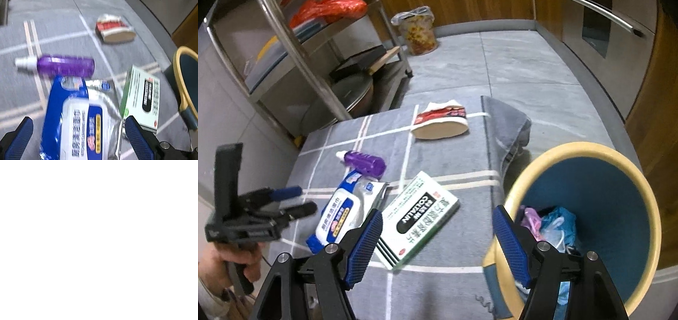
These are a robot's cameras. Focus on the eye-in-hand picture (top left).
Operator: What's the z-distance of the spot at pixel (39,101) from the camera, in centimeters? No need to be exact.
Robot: Approx. 19 cm
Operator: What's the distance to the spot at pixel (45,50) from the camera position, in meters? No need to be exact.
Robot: Approx. 0.23 m
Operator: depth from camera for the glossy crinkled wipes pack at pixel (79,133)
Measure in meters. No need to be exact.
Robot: Approx. 0.15 m
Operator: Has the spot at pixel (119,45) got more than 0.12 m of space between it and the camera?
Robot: Yes
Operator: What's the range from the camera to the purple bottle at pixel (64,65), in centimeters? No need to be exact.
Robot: Approx. 20 cm
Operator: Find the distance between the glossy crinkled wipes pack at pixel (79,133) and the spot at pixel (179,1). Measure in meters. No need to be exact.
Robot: Approx. 0.80 m
